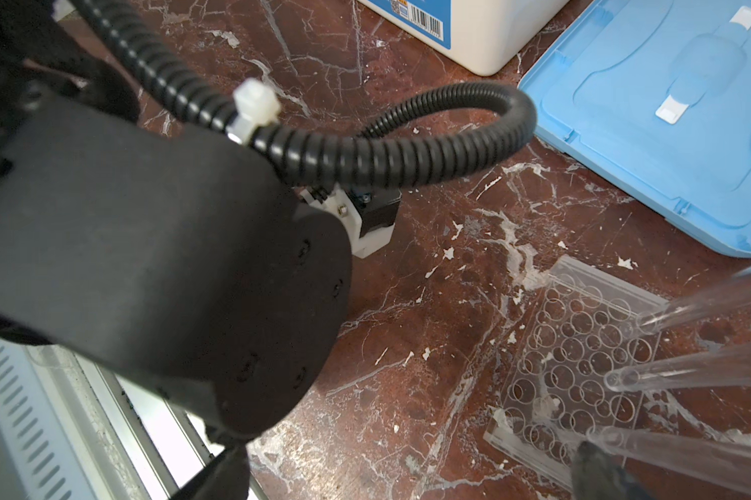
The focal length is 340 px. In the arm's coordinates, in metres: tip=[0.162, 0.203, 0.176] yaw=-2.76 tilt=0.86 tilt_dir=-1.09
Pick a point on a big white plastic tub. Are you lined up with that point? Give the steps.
Big white plastic tub: at (474, 5)
Going straight down, the gripper lands at: (430, 428)
Offset right in the picture ~ 0.052 m
Offset up in the picture ~ 0.306 m
Picture right, in the arm's axes = (cos(yaw), sin(yaw)) = (cos(-2.76), sin(-2.76)) = (-0.928, -0.372)
Picture up, in the arm's axes = (-sin(yaw), cos(yaw)) = (0.372, -0.928)
Move = offset right * picture right + offset up * picture up = 0.052 * (-0.928, -0.372) + 0.306 * (0.372, -0.928) = (0.066, -0.303) m
Target = tip + move = (0.162, 0.203) + (0.066, -0.303) = (0.228, -0.100) m
Distance to move = sqrt(0.066**2 + (-0.303)**2) = 0.310 m
Lined up (within 0.02 m)? 0.310 >= 0.02, so no
